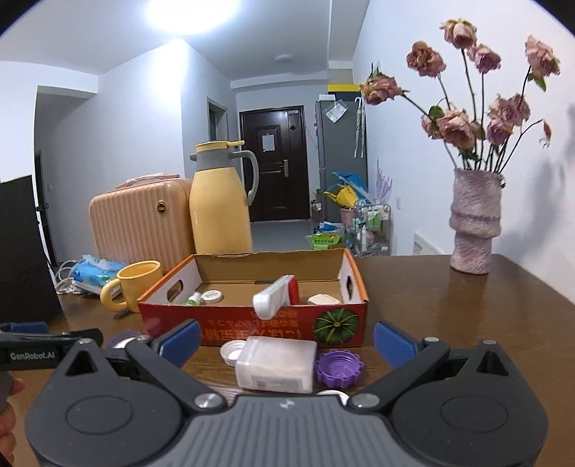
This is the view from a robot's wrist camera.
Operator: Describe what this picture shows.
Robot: A dark brown table holds an open box with a few items in it, a yellow pitcher, a mug and a tall vase of dried-looking pink flowers, with black gripper parts in front and a room with a dark door behind.
Operator: In this picture, how far from the camera is the point at [228, 127]?
Robot: 3.915m.
Operator: distance from the spot at [275, 300] to the spot at [275, 365]?
Robot: The distance is about 0.067m.
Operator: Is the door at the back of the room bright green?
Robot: No, it's dark brown or black.
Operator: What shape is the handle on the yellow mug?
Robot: The handle is a curved loop.
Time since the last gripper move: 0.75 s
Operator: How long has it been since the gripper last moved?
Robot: 0.75 s
